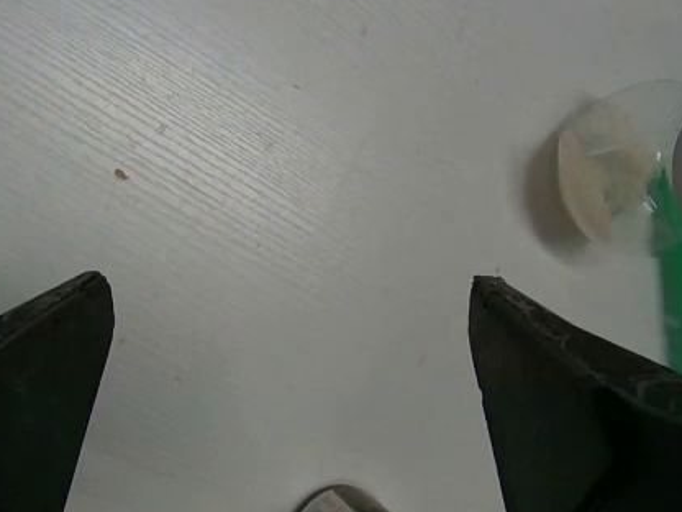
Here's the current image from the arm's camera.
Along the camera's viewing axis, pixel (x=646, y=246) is 0.373 m out.
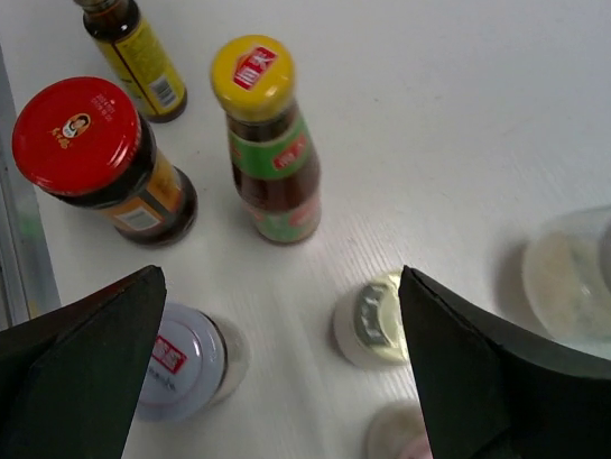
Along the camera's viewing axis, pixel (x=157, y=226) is 0.304 m out.
